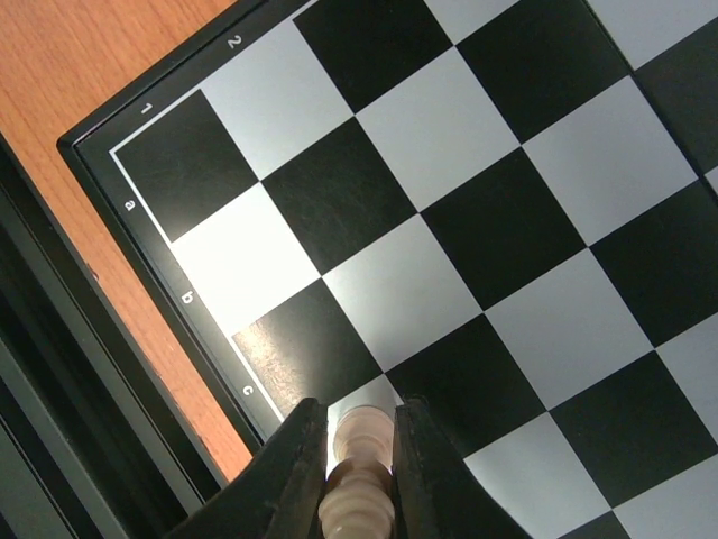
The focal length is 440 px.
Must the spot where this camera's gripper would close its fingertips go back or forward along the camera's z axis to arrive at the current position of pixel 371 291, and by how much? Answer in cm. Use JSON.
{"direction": "forward", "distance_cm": 2.5}

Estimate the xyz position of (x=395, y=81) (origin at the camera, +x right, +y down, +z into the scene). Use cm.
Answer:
(0.9, -5.0, 11.7)

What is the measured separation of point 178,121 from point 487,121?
3.35 inches

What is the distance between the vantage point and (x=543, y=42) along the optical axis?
4.42 inches

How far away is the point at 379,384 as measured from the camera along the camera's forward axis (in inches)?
4.76

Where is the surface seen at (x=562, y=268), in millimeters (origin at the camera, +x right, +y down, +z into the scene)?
(53, 0, 114)

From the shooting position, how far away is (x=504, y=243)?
11.5 centimetres

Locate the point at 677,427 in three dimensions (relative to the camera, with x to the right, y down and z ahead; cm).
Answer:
(8.3, 4.1, 11.3)

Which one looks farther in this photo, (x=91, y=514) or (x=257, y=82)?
(x=91, y=514)

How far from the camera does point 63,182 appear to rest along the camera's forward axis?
14.5 cm

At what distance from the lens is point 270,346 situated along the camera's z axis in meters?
0.124

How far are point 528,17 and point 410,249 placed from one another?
2.65 inches

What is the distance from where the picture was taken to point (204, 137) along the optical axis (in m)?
0.123

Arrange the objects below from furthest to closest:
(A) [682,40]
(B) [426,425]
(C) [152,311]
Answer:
(C) [152,311], (A) [682,40], (B) [426,425]

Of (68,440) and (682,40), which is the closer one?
(682,40)

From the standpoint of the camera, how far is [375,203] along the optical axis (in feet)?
0.389

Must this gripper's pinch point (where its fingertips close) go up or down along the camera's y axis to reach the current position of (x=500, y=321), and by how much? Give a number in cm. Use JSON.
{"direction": "up", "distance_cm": 2.0}

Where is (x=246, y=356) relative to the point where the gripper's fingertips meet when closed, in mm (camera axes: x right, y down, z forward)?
(-33, -9, 29)

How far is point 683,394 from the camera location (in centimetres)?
11.3

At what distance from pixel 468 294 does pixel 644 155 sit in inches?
2.23

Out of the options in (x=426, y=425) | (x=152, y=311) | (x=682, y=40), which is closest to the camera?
(x=426, y=425)

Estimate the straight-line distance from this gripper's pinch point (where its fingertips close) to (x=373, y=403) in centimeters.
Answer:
2.6

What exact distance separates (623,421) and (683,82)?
8.8 centimetres

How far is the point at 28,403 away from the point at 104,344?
0.031 meters

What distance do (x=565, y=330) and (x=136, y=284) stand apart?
0.132m

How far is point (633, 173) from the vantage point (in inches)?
4.38

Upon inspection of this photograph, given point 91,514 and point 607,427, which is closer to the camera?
point 607,427
